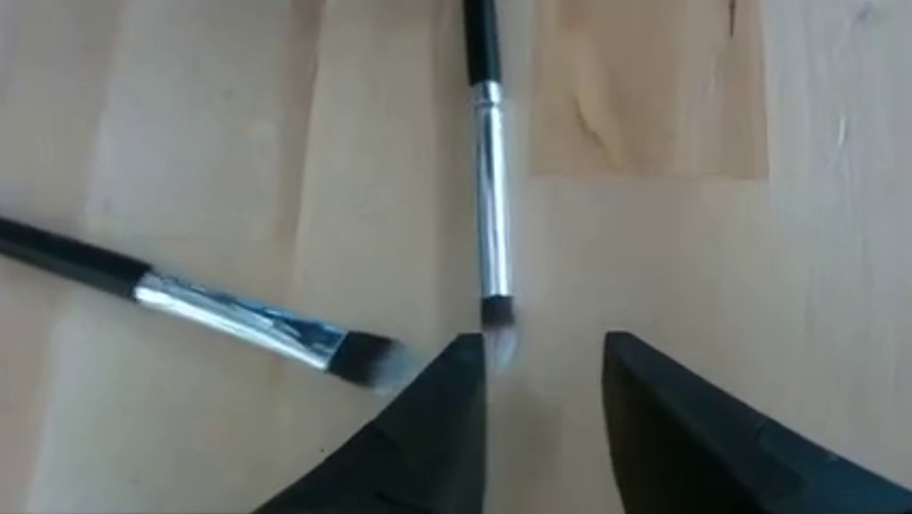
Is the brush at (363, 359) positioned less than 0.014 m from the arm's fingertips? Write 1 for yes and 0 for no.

0

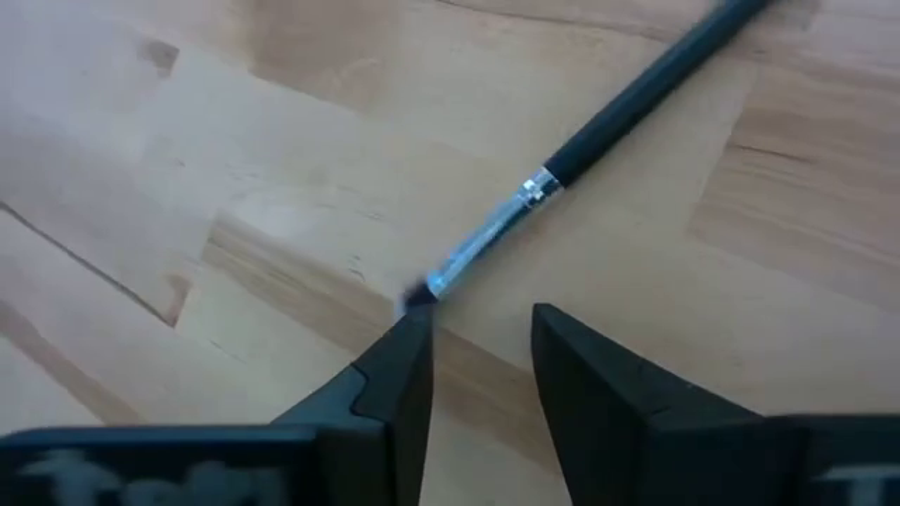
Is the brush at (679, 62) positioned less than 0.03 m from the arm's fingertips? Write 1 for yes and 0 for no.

0

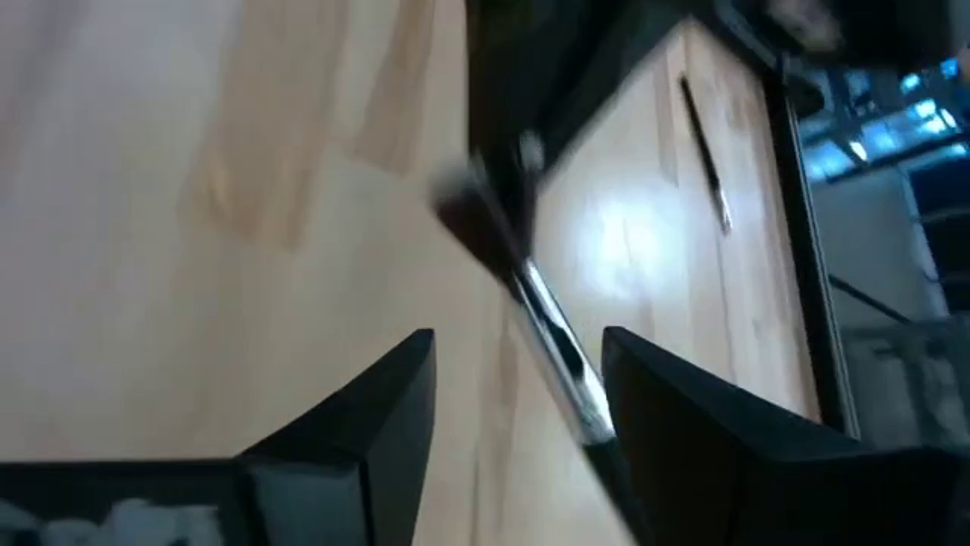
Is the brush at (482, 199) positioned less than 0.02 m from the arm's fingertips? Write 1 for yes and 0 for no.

0

